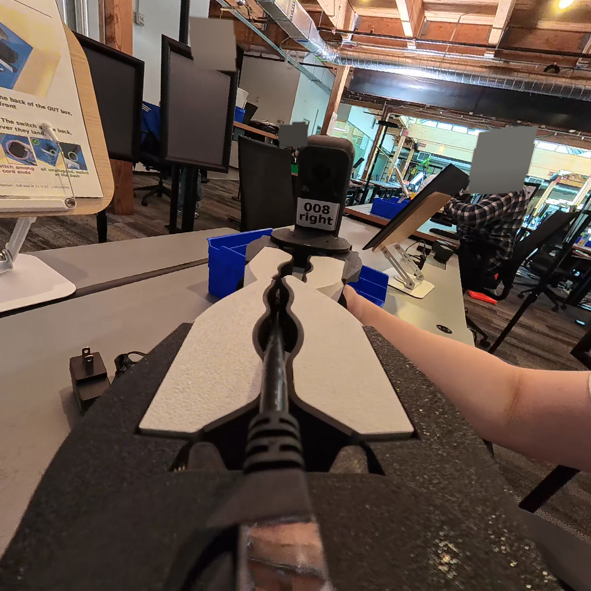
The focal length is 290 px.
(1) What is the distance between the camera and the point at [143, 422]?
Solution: ~6.3 centimetres.
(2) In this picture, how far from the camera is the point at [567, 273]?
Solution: ~402.0 centimetres.
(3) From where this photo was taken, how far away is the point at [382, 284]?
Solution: ~57.8 centimetres.
